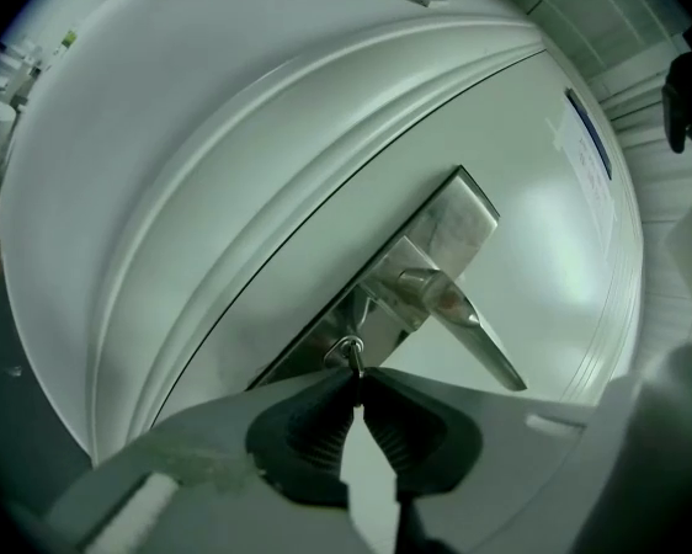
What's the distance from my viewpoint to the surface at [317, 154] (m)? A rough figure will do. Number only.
0.13
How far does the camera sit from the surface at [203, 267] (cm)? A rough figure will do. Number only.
12
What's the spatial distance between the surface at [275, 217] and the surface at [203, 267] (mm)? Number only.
69
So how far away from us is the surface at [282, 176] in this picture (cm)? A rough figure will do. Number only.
12
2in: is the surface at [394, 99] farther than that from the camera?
Yes
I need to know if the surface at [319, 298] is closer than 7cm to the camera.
No
